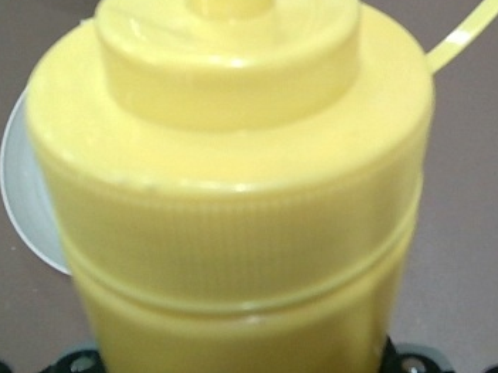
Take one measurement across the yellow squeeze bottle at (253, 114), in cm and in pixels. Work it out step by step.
Physical size ≈ 5.4 cm
Endpoints: (27, 114), (430, 114)
Size in pixels = 430 - 27 = 403 px
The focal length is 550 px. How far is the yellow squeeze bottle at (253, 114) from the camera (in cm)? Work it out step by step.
Distance from the camera = focal length * physical size / size in pixels = 550 * 5.4 / 403 = 7.4 cm
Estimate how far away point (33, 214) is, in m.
0.369
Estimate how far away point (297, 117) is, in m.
0.069
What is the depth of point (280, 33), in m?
0.070
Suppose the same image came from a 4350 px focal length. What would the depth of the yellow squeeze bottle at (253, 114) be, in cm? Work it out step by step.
Distance from the camera = focal length * physical size / size in pixels = 4350 * 5.4 / 403 = 58.3 cm
